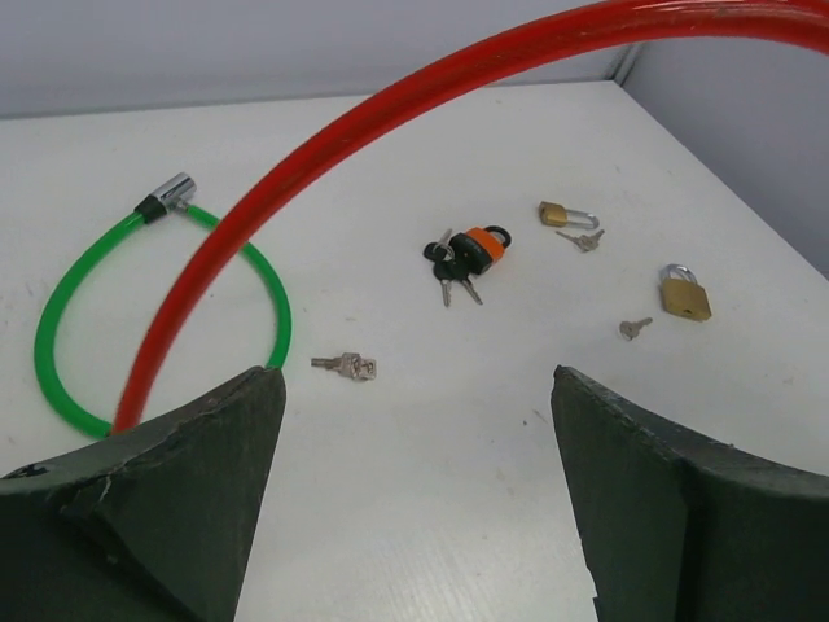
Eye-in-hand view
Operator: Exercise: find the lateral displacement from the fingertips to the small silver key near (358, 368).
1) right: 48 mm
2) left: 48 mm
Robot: 2
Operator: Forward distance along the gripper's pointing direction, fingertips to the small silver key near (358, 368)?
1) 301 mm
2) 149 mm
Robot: 2
